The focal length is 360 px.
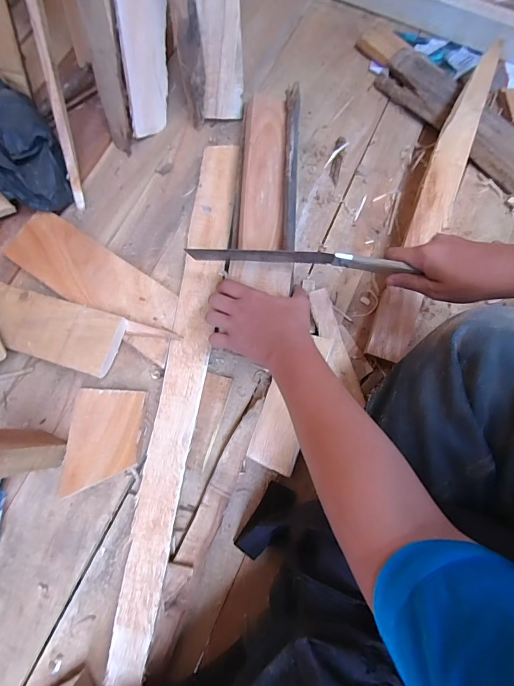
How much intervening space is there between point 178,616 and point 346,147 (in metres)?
0.691

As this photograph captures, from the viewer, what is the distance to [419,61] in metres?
0.595

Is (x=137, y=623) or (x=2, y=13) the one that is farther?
(x=2, y=13)

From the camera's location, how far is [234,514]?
44.6 centimetres

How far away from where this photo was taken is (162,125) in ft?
1.989

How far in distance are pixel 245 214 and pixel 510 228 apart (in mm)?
400

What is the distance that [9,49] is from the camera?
549mm

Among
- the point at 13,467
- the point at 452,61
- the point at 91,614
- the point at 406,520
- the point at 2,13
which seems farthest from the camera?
the point at 452,61

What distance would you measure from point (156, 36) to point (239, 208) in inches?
11.80

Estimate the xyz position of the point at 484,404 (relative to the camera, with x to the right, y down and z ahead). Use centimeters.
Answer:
(18.3, 5.0, 29.6)

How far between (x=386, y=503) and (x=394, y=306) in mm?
314

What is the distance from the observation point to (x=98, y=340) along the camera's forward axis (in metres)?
0.470

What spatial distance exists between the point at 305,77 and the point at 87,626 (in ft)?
2.875

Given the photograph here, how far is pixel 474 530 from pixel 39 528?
470mm

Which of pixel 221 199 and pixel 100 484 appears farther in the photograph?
pixel 221 199

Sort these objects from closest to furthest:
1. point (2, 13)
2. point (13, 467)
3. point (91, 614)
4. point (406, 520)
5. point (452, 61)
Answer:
point (406, 520), point (13, 467), point (91, 614), point (2, 13), point (452, 61)

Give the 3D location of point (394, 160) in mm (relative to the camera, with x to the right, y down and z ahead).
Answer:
(224, -299, 598)

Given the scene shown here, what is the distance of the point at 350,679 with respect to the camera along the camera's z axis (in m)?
0.253

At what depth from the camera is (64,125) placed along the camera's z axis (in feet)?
1.672

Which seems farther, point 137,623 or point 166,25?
point 166,25

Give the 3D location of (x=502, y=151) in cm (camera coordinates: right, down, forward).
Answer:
(37.1, -29.0, 55.9)

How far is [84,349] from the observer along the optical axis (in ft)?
1.534

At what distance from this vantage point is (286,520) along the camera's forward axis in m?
0.356
